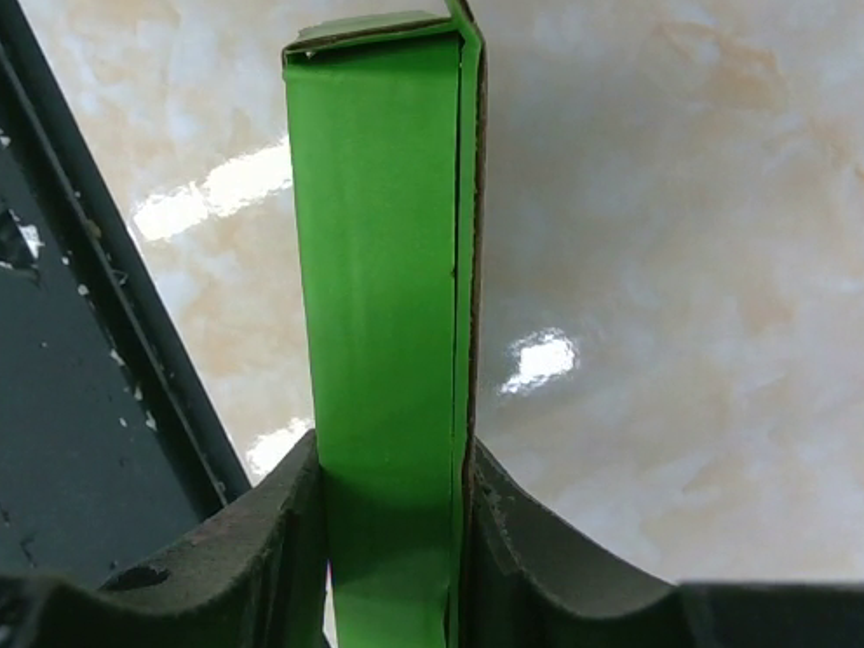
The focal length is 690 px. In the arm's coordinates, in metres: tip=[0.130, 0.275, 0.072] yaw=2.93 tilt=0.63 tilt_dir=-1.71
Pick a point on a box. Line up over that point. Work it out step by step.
Box: at (382, 279)
Going straight down, the gripper lands at: (395, 446)
Offset right in the picture ≈ 0.000 m
Offset up in the picture ≈ 0.042 m
Picture right, in the arm's axes = (cos(yaw), sin(yaw)) = (cos(2.93), sin(2.93)) = (-0.978, 0.210)
Picture up, in the arm's axes = (-sin(yaw), cos(yaw)) = (-0.210, -0.978)
Move = offset right * picture right + offset up * picture up = 0.000 * (-0.978, 0.210) + 0.042 * (-0.210, -0.978) = (-0.009, -0.041) m
Target = tip + move = (0.130, 0.275) + (-0.009, -0.041) = (0.121, 0.234) m
Length of the move = sqrt((-0.009)^2 + (-0.041)^2) = 0.042 m
Lined up to begin with (within 0.02 m)? 0.042 >= 0.02, so no
